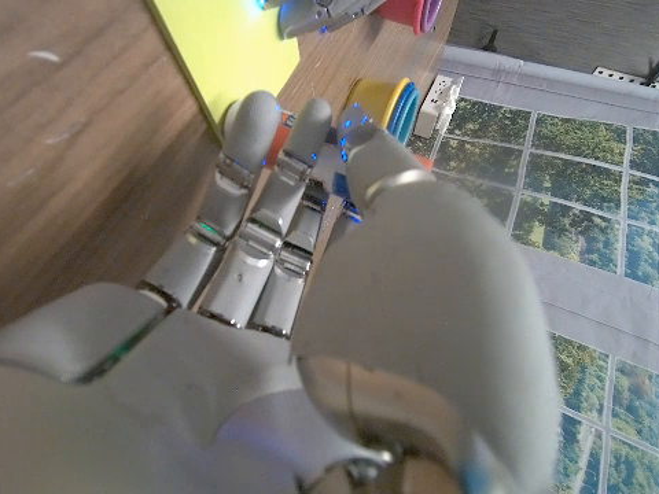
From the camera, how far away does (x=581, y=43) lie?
68.19 inches

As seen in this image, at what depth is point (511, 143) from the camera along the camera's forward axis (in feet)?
2.67

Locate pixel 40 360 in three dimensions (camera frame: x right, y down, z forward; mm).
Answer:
(-53, 19, 52)

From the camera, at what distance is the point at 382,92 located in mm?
305

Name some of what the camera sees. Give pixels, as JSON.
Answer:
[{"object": "glue stick", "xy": [280, 133]}]

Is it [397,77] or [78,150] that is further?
[397,77]

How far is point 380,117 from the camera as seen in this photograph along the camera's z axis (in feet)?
0.99

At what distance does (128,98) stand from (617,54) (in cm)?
237.4

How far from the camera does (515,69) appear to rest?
87.2 cm

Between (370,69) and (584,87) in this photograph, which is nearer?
(370,69)

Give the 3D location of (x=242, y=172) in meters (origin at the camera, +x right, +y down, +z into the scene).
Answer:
(-0.032, -0.025, 0.110)

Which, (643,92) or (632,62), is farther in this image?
(632,62)

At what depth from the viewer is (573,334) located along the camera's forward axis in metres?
0.59

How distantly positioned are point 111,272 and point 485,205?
757 millimetres

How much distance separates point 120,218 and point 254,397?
0.351 feet

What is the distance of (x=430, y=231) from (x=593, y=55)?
2.36m

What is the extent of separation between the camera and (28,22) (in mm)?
79

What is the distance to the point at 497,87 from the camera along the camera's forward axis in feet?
2.90
